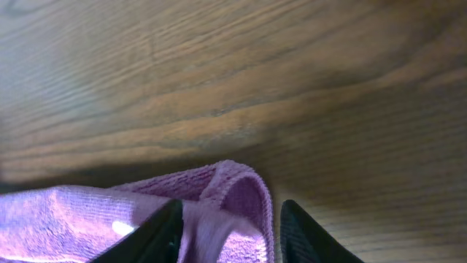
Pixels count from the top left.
<question>From the wrist camera, does the purple cloth at <57, 219> show up left or right of the gripper? Format: JSON</question>
<answer>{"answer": "left"}</answer>
<question>Ignoring left-right and up-down, how far ahead of the fingers along the tool axis is the purple cloth at <57, 219>, in cm? Format: JSON</question>
<answer>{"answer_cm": 5.0}</answer>
